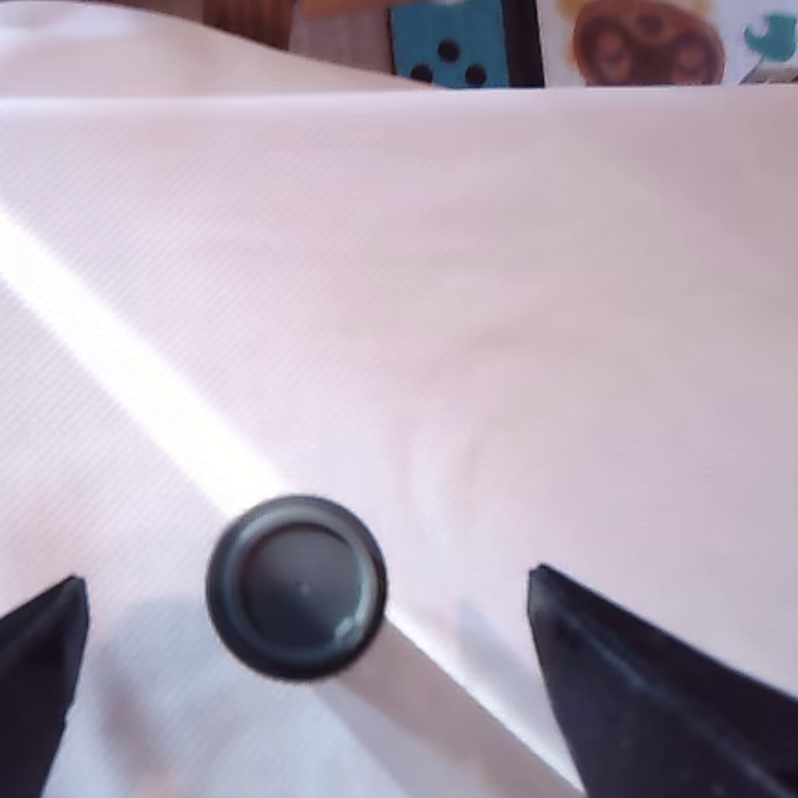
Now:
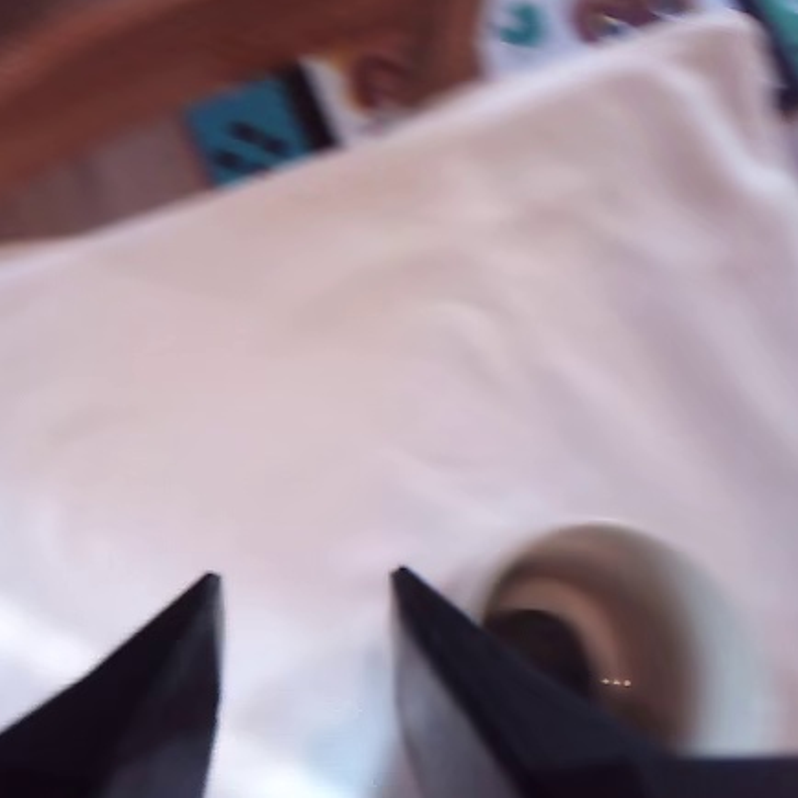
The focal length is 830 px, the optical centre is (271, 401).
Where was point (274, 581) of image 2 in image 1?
[737, 637]
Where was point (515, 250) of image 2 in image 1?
out of view
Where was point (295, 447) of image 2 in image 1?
[790, 466]
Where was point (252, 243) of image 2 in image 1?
[779, 180]
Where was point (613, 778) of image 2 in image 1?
on the gripper
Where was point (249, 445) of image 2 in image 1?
[728, 445]
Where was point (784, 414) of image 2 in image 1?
out of view
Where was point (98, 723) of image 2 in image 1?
on the gripper
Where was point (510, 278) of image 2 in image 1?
out of view
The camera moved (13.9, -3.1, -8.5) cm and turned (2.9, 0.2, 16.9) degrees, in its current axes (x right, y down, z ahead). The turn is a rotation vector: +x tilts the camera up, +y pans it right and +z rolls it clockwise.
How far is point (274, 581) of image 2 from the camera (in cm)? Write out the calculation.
Same point in image 1: (737, 637)
Lens distortion: small
Without the rotation = (737, 637) rotated by (-2.9, -0.2, -16.9) degrees = (794, 534)
Parallax in x = 794 − 274 = 520 px
Pixels from centre = 794 − 271 = 523 px
Depth = (focal length × move right − pixels from centre × move ahead) / parallax = (830 × 13.9 − 523 × (-8.5)) / 520 = (11537 − (-4445.5)) / 520 = 15982.5 / 520 = 30.7 cm
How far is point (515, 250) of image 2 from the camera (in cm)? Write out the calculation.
Same point in image 1: out of view, so can't triangulate
Depth ≈ 34.5 cm
